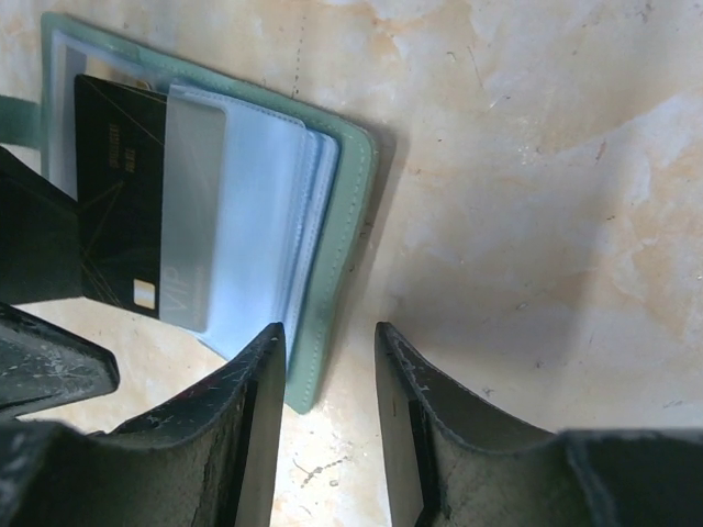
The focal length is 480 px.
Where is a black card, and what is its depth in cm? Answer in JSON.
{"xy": [119, 110], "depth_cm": 15.9}
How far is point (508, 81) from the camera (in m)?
0.114
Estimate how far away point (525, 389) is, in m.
0.133
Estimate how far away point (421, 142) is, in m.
0.129
